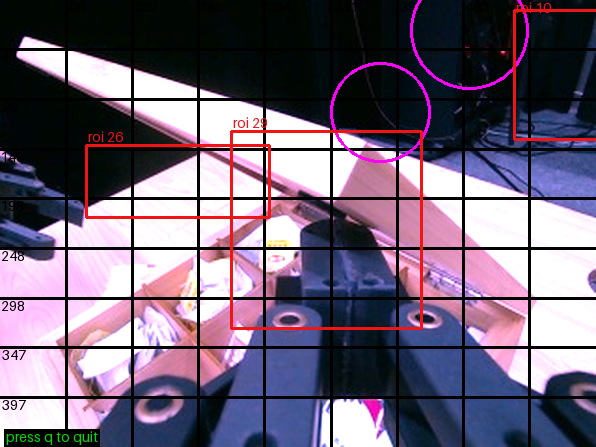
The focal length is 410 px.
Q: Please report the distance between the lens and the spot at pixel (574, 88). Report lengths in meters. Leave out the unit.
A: 1.970
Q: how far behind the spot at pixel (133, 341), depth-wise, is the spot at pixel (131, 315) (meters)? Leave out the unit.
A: 0.041
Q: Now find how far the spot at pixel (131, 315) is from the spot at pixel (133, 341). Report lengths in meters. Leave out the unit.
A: 0.045
